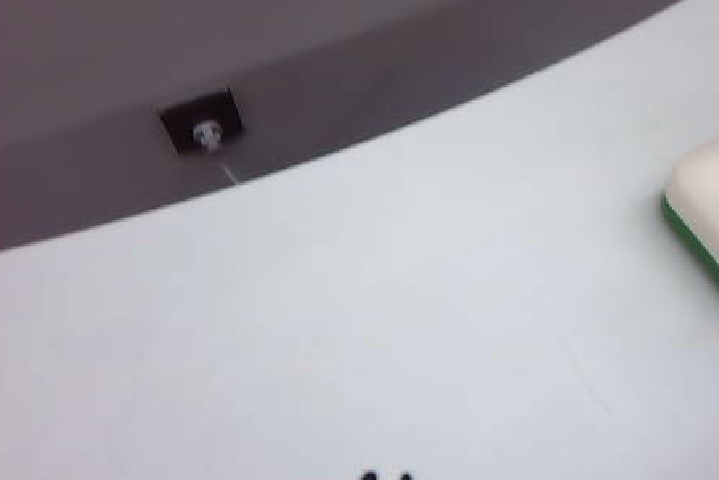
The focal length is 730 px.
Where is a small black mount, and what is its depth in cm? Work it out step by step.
Location: (204, 122)
Opposite edges: (170, 136), (238, 113)
Apparent size = sqrt((238 - 170)^2 + (136 - 113)^2) = 72 px
Physical size ≈ 8.6 cm
Distance from the camera = focal length * physical size / apparent size = 730 * 8.6 / 72 = 87.2 cm
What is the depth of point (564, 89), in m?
0.55
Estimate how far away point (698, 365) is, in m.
0.43
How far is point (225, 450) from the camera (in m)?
0.40
